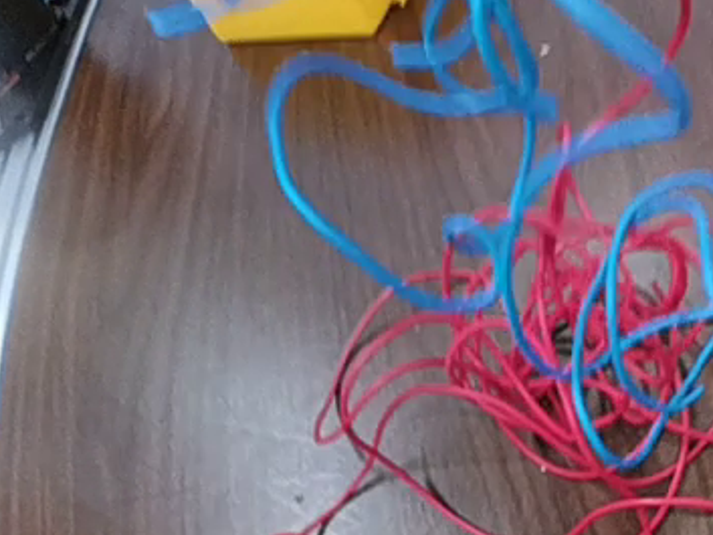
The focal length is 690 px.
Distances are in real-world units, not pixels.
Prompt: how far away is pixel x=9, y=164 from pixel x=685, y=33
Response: 15.7 inches

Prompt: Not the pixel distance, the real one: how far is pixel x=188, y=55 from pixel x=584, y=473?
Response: 12.4 inches

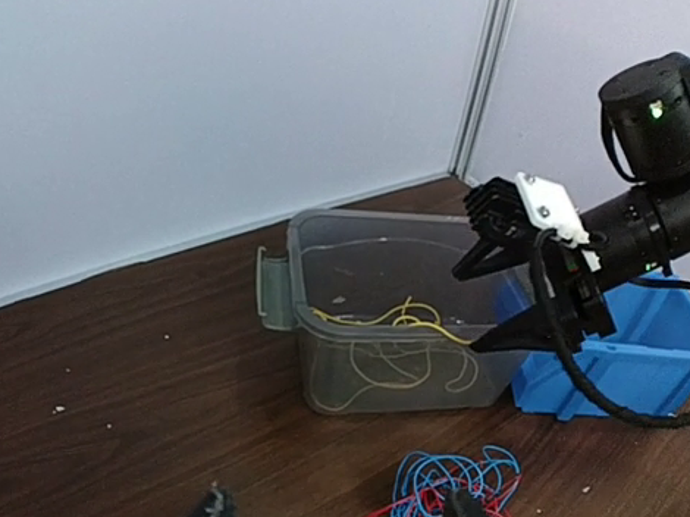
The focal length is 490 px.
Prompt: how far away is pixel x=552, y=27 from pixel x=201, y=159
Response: 23.8 inches

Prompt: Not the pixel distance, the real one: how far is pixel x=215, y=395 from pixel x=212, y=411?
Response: 0.8 inches

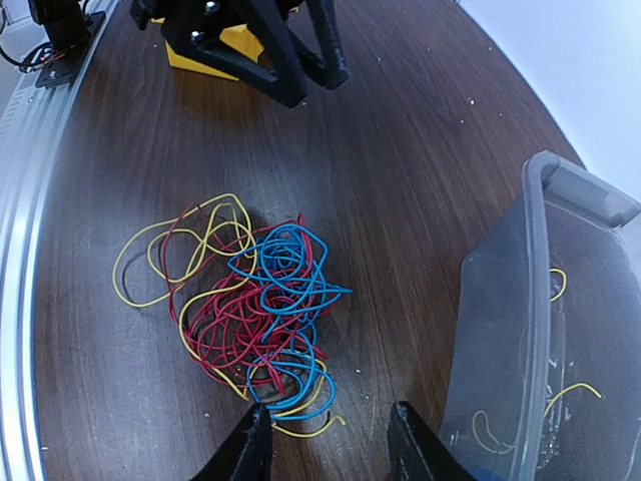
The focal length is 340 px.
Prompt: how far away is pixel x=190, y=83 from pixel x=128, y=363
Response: 12.2 inches

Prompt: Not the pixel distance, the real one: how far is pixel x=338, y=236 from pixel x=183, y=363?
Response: 6.5 inches

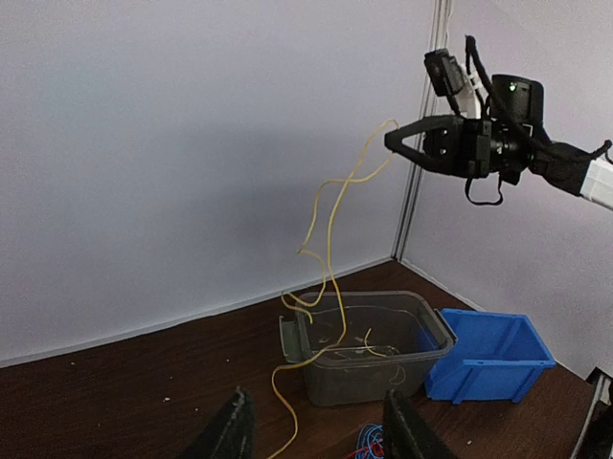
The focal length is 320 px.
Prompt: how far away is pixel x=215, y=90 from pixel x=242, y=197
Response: 8.7 inches

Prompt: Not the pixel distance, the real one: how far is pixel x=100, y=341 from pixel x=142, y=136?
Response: 16.1 inches

